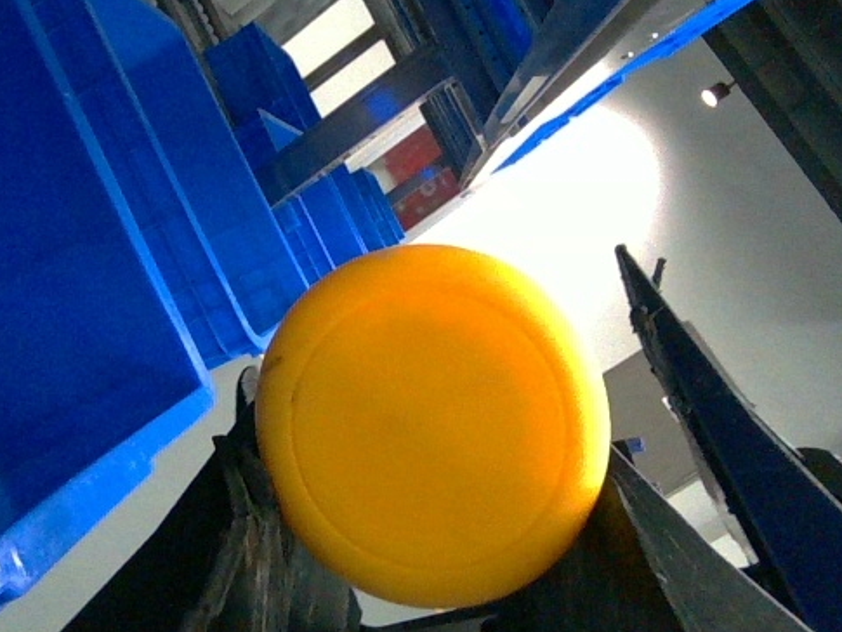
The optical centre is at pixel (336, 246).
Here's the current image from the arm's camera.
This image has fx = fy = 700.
<question>Where is the yellow button located with respect to the camera? Answer as x, y, z in inches, with axes x right, y down, z forward.</question>
<answer>[0.4, 0.7, 2.8]</answer>
